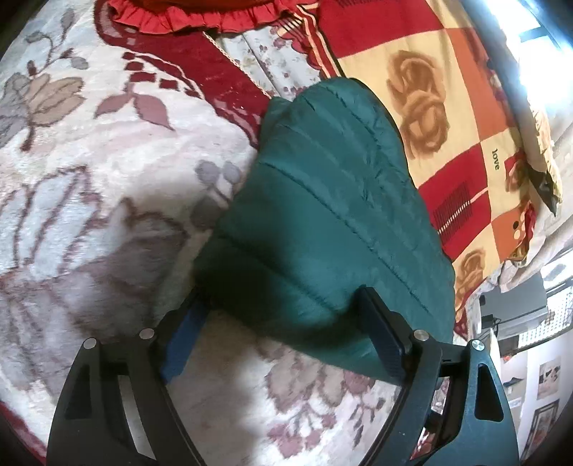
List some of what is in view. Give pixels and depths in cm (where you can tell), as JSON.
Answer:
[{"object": "red cushion", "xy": [214, 14]}, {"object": "floral blanket", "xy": [89, 186]}, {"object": "green quilted jacket", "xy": [322, 222], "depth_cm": 11.0}]

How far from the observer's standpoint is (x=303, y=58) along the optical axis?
10.06 inches

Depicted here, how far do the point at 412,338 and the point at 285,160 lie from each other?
103 millimetres

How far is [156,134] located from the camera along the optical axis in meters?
0.135

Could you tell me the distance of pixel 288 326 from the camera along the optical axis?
0.338 feet

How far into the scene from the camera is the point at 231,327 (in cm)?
12.2

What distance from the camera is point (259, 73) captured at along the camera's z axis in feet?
0.882

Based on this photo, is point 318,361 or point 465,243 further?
point 465,243

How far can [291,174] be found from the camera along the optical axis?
0.361 ft

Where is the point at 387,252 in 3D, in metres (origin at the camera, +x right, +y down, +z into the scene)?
(0.070, 0.012, 0.137)

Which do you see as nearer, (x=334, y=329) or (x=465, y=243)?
(x=334, y=329)

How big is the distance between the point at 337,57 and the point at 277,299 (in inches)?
13.76

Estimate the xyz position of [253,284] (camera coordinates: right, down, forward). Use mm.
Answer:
(-13, 21, 94)

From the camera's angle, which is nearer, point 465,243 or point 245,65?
point 245,65

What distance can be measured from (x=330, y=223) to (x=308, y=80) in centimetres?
28.1

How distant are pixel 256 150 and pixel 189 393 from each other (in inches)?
8.24

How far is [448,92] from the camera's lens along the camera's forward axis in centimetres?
27.2

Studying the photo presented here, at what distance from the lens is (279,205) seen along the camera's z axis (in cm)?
10.1
